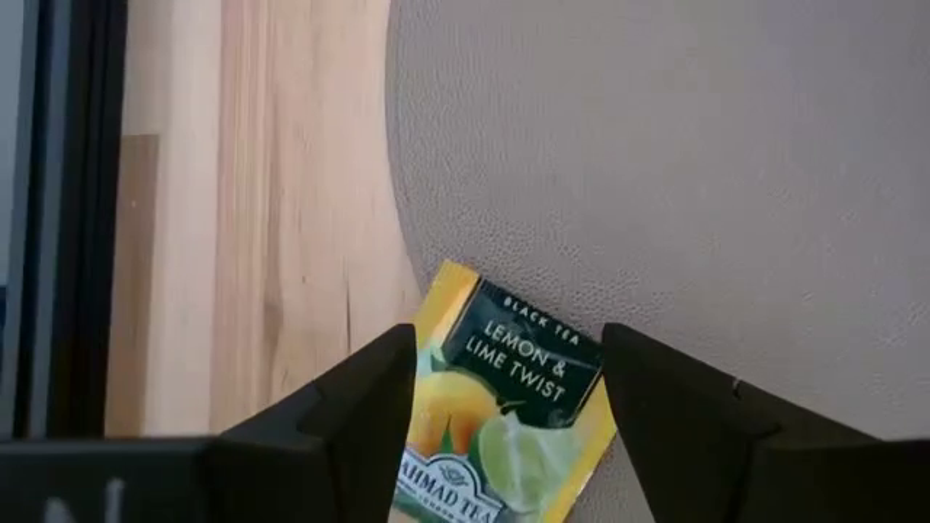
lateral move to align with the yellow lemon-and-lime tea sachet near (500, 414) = 2 millimetres to the left.
